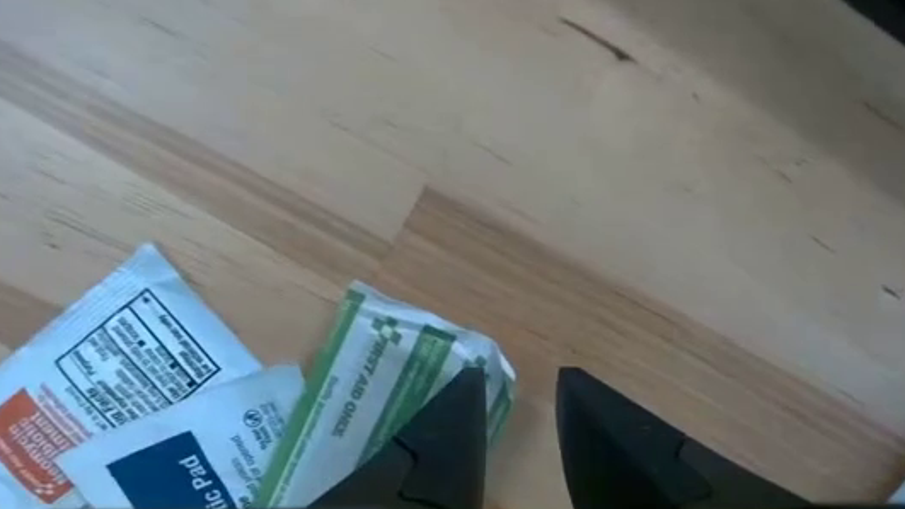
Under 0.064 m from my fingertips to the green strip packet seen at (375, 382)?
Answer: Yes.
